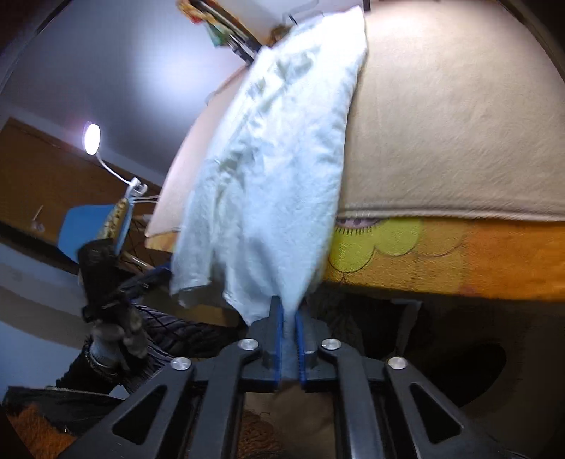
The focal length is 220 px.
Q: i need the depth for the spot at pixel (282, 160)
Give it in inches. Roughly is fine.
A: Looks like 7 in.
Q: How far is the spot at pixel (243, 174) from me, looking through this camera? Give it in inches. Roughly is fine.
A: Its depth is about 8 in.
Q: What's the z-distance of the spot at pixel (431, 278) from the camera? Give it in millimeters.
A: It's about 86 mm away.
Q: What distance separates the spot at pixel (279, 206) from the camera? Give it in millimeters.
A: It's 151 mm away.
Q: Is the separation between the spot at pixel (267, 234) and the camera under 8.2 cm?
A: no
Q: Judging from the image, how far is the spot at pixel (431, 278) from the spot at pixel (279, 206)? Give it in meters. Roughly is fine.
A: Just about 0.11 m.
